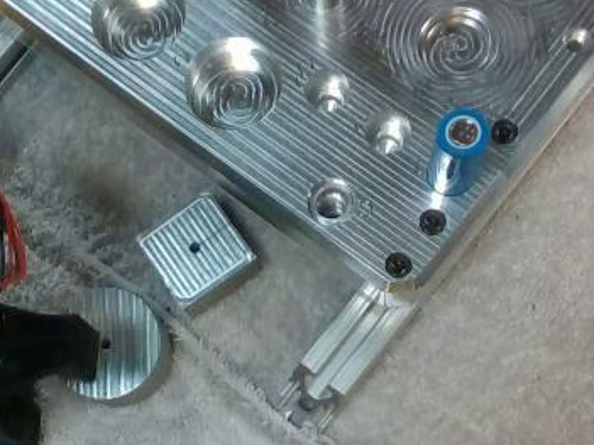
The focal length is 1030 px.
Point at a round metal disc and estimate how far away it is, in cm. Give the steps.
Position in the image: (115, 344)
Edges: (117, 402), (122, 290)
Span in pixels = √((122 - 117)² + (402 - 290)²) = 112 px
Real span ≈ 4.9 cm
Depth = focal length · real span / span in pixels = 1030 · 4.9 / 112 = 45.1 cm
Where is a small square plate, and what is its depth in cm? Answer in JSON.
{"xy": [197, 251], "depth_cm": 44.8}
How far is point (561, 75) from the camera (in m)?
0.412
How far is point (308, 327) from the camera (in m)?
0.464
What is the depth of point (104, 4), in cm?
44.5
